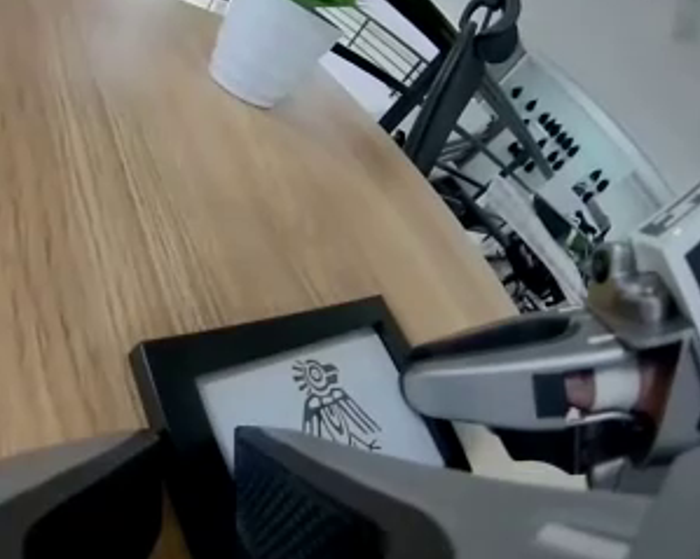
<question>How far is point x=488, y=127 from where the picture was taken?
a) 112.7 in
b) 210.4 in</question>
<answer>b) 210.4 in</answer>
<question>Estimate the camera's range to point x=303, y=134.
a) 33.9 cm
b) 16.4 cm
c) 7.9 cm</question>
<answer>a) 33.9 cm</answer>
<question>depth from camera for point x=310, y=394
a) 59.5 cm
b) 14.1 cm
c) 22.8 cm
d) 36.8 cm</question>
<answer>b) 14.1 cm</answer>
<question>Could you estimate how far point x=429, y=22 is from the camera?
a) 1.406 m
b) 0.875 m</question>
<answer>b) 0.875 m</answer>
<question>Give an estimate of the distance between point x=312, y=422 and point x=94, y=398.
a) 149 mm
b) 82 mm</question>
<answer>b) 82 mm</answer>
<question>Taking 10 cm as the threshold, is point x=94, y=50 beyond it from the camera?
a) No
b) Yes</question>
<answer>b) Yes</answer>
